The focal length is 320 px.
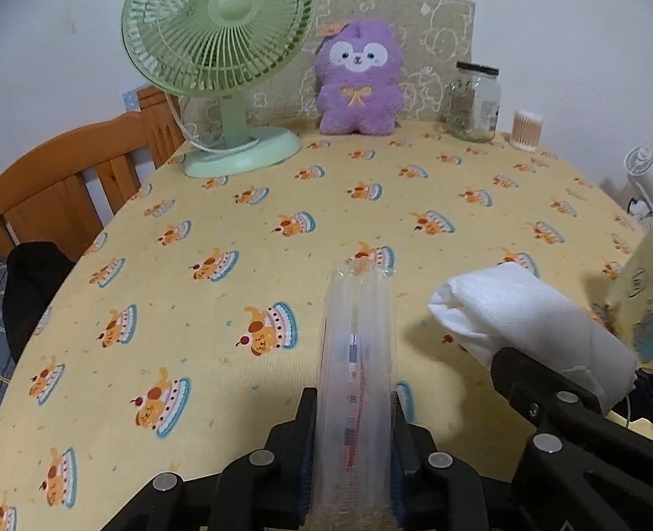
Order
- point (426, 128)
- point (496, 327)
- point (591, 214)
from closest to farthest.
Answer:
point (496, 327) → point (591, 214) → point (426, 128)

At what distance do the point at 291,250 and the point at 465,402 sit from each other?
0.530 feet

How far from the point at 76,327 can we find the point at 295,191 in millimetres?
243

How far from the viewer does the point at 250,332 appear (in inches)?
7.17

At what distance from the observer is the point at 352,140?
461 mm

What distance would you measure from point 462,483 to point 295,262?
0.624ft

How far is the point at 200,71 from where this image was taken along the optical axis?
269mm

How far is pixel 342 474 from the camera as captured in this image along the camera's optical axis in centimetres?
7.4

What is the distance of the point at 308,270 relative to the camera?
222 mm

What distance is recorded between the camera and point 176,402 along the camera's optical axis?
0.479ft

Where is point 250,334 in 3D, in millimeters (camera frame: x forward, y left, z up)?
(181, 45, -40)

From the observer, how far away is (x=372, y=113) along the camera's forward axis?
0.457 m

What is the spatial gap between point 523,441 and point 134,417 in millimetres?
204

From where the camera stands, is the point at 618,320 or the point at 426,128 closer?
the point at 618,320

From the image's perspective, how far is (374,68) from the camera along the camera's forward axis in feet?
1.408

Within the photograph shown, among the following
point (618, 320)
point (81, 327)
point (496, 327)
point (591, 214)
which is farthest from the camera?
point (591, 214)

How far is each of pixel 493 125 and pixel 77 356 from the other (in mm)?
624

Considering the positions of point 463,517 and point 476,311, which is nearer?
point 463,517

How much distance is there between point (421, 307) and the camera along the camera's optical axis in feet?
0.619

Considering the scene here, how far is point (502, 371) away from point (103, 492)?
0.196 m

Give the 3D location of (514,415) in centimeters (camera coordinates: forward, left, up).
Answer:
(12.6, -9.4, -7.2)

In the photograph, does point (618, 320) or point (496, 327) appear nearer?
point (496, 327)

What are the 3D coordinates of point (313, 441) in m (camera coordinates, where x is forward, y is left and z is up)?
(0.083, 0.004, -0.051)
